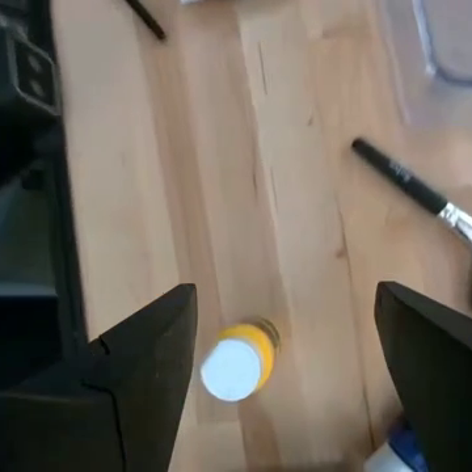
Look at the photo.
The small yellow paint bottle: does the gripper go up or down in its camera picture to point straight at it?
A. up
B. down
B. down
Which way should I jog the tool to line it up with the small yellow paint bottle, left or right?
A. right
B. left
B. left
How far does the arm still need to advance before the fingertips are even with the small yellow paint bottle?
A. 5.9 cm
B. 4.0 cm
A. 5.9 cm
